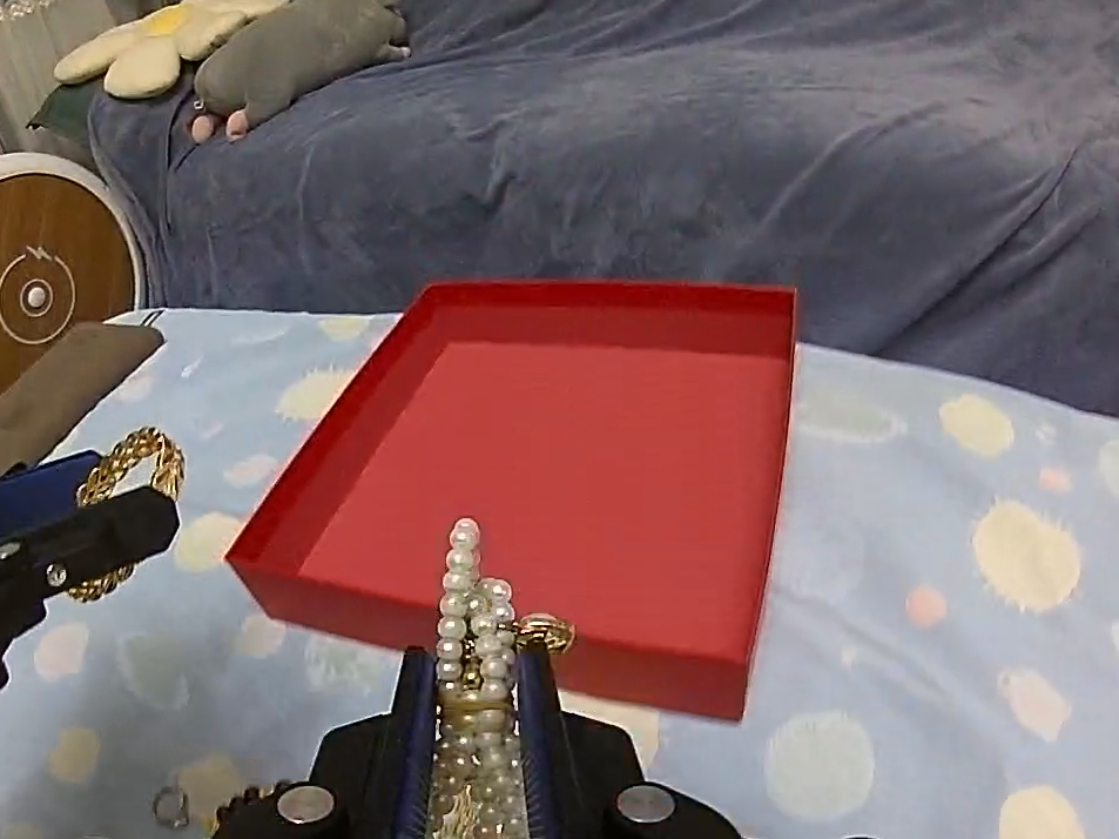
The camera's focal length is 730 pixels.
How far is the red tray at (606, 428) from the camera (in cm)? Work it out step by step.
True size ~ 24.7 cm
Edge pixels: (318, 425), (778, 508)
Size in the image = sqrt((778 - 318)**2 + (508 - 425)**2) = 467 px
Distance from the camera = focal length * true size / size in the image = 730 * 24.7 / 467 = 38.6 cm
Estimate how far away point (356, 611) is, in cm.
31.1
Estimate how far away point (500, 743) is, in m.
0.126
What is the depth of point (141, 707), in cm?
33.5
